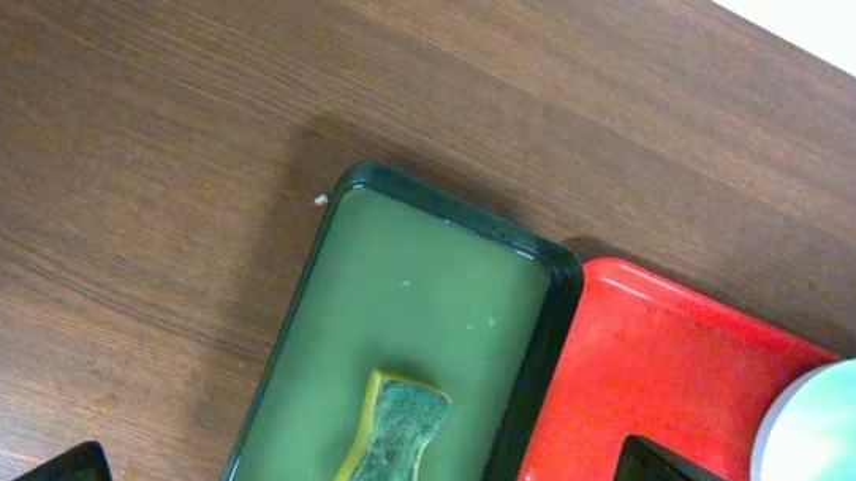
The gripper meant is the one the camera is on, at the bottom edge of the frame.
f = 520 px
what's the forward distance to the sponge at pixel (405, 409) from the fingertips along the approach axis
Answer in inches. 8.0 in.
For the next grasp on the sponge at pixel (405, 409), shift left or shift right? Right.
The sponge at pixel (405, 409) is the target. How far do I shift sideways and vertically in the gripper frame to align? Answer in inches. Right 1.0 in / down 6.0 in.
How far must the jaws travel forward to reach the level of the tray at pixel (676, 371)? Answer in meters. 0.272 m.
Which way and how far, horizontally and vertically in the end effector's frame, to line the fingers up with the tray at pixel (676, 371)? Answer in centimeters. Right 25.1 cm / down 17.2 cm.
